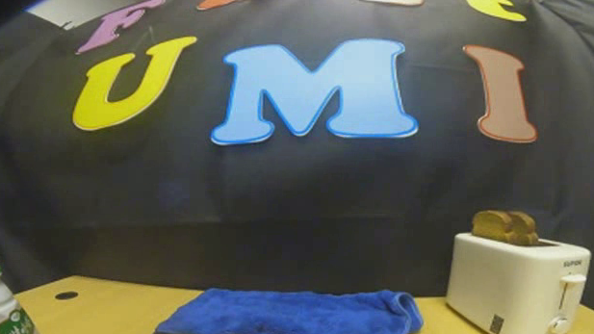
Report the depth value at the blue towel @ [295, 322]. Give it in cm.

32.6 centimetres from the camera.

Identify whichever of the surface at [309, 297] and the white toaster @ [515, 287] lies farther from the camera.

The surface at [309, 297] lies farther out.

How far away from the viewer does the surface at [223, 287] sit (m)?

Estimated at 0.486 metres.

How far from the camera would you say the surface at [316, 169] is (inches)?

Roughly 18.7 inches from the viewpoint.

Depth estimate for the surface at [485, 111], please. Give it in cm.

It's roughly 45.3 centimetres from the lens.

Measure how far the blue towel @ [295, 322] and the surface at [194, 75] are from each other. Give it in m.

I'd say 0.526 metres.

